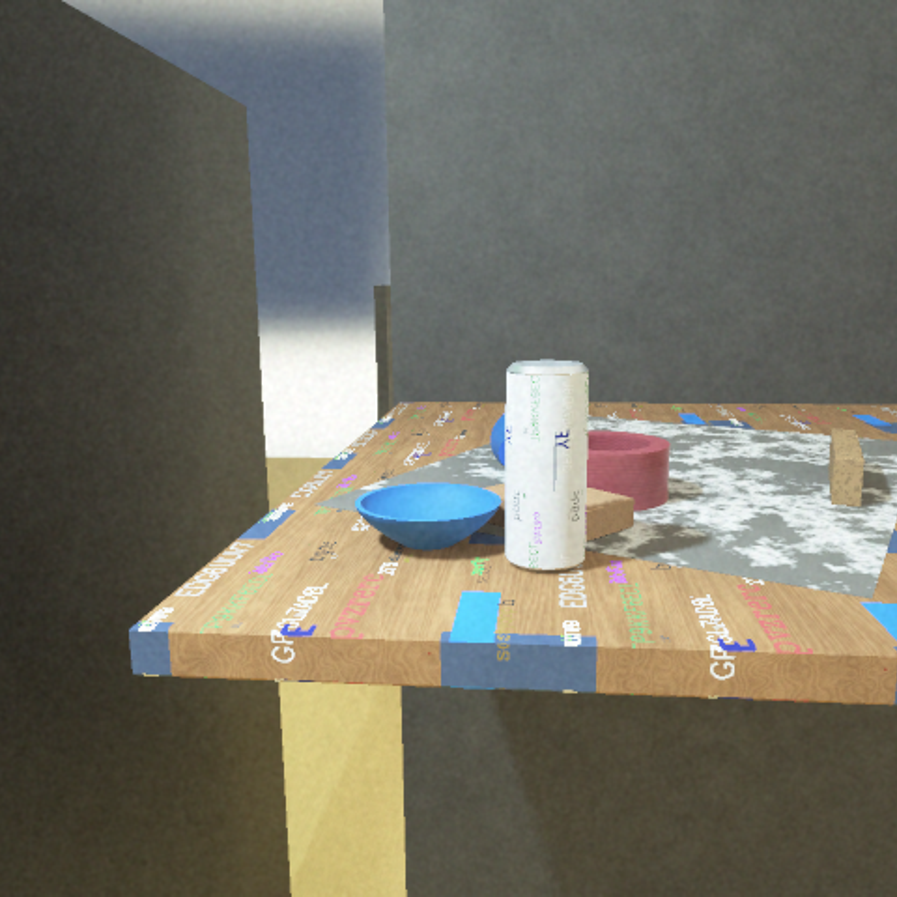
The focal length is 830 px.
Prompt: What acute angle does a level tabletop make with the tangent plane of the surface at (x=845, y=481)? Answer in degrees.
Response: 90 degrees

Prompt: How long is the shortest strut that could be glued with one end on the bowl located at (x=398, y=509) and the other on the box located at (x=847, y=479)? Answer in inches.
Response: 11.5 inches

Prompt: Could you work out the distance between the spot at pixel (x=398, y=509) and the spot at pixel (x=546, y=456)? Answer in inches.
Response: 6.2 inches

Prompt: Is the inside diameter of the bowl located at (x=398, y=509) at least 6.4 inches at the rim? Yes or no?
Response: no

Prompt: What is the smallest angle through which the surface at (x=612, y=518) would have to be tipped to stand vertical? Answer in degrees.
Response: 0 degrees

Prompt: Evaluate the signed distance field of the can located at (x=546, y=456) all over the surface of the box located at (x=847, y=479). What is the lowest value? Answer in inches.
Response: 10.2 inches

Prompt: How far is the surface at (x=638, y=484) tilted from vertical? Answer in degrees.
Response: 0 degrees

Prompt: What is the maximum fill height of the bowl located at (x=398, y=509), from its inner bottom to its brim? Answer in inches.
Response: 1.0 inches

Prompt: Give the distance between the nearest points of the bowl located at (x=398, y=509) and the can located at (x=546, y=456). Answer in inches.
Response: 0.5 inches

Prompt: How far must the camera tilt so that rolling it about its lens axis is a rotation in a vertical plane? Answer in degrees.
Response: 11 degrees

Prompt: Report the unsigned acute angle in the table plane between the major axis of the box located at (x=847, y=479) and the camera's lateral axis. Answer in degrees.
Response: 67 degrees

